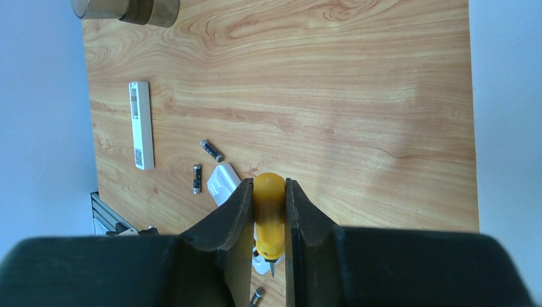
Out of the point at (537, 125) and the point at (392, 199), which is closer in? Format: JSON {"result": "point at (537, 125)"}
what depth is the point at (480, 22) at
Answer in m. Format: JSON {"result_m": 0.16}
Give an estimate of the distance between the point at (480, 22) and the point at (537, 125). Answer in m. Format: JSON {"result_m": 0.07}
Need depth of the point at (332, 11) from the camera. Answer in m. Format: JSON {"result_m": 0.22}
Who's closer to the camera, the point at (47, 197) or the point at (408, 102)? Format: JSON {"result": "point at (408, 102)"}
Using depth, how far is the point at (392, 199) from the point at (47, 197) (m)? Format: JSON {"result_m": 0.83}
